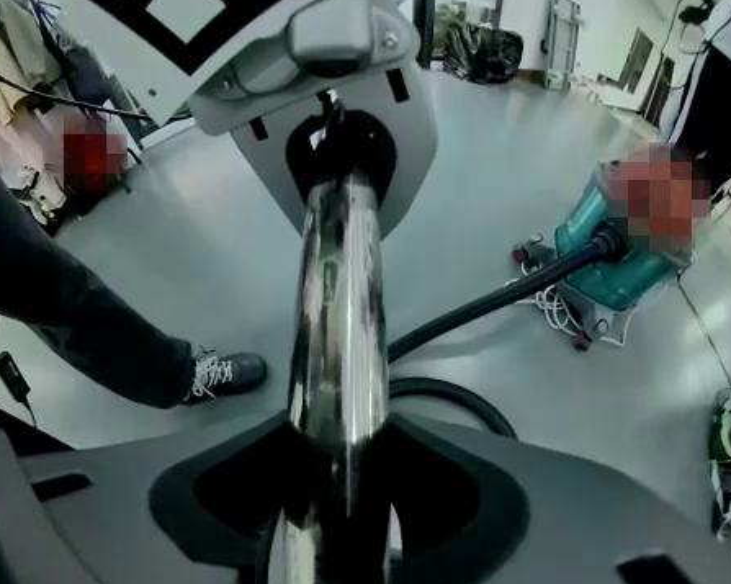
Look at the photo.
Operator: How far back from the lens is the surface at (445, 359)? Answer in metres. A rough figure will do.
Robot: Roughly 0.57 m from the viewpoint.
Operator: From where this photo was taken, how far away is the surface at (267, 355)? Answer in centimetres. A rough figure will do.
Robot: Close to 57 cm.
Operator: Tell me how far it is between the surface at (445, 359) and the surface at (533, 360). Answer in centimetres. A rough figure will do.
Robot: Roughly 24 cm in a straight line.
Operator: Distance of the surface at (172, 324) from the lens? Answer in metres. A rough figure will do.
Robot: Its depth is about 0.61 m.
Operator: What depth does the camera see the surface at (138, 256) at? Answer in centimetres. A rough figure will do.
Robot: Maybe 76 cm.
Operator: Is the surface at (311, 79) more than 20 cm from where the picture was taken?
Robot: No
